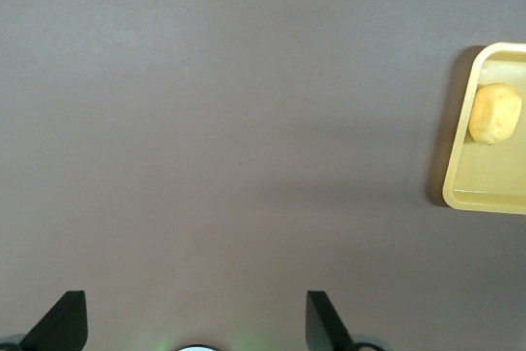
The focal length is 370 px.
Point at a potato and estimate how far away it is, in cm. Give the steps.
Location: (497, 105)
Edges: (488, 144), (502, 82)
Size in pixels = √((502 − 488)² + (144 − 82)²) = 64 px
Real size ≈ 9.4 cm
Depth = focal length × real size ÷ size in pixels = 370 × 9.4 ÷ 64 = 54.3 cm
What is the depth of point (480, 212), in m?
0.629
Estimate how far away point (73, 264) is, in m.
0.691
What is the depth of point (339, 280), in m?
0.672
